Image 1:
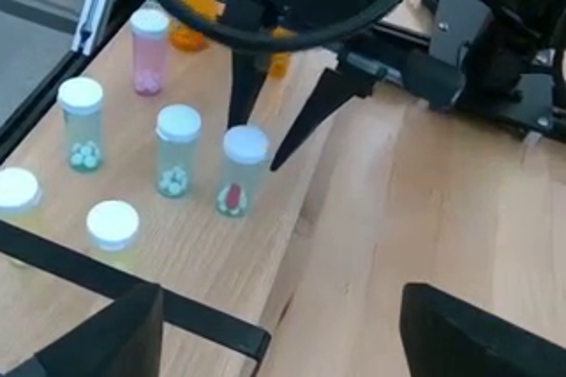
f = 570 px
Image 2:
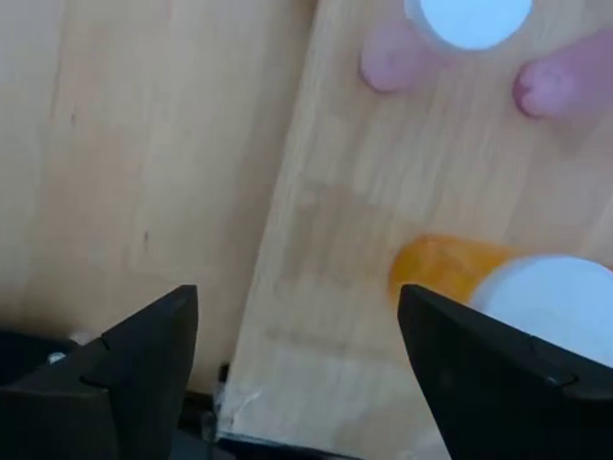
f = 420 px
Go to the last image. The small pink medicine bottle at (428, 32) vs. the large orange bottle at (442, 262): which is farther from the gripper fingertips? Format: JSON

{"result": "small pink medicine bottle"}

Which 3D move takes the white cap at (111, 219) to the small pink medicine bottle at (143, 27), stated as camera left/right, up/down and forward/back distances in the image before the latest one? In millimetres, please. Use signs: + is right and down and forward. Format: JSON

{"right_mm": 1, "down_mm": -132, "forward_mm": 102}

